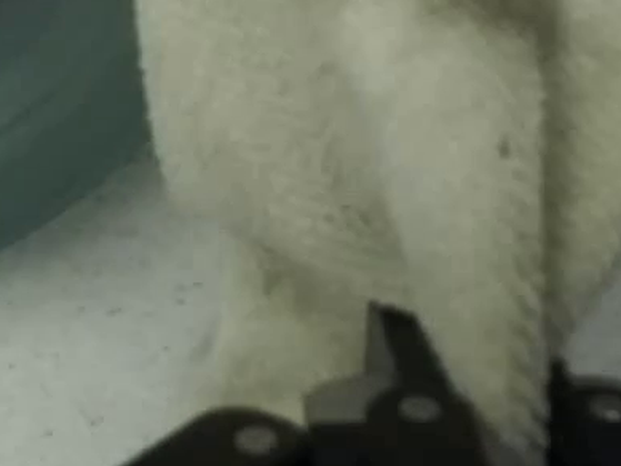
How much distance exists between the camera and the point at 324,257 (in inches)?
6.12

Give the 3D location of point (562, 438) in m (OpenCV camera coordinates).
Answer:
(0.027, 0.022, 0.128)

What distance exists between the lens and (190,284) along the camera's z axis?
30.2 centimetres

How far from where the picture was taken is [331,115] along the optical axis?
0.491ft

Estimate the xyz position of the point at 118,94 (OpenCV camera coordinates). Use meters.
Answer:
(-0.042, -0.031, 0.256)

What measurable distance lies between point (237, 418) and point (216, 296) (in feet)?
0.601

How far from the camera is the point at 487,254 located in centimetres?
13.3

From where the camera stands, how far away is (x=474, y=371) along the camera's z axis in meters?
0.137

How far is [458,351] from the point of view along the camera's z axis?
0.137 m

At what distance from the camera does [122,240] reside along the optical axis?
296 mm

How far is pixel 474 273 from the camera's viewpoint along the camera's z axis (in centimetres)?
13.4

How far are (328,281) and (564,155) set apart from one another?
37 mm

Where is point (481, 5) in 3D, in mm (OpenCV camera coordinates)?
(21, -28, 144)

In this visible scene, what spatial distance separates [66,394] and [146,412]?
0.022 meters

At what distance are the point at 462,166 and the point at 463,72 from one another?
0.037ft

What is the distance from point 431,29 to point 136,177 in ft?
0.517

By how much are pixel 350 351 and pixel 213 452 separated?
4.8 centimetres

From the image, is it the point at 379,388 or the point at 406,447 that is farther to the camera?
the point at 379,388

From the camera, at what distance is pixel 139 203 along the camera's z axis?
0.291m
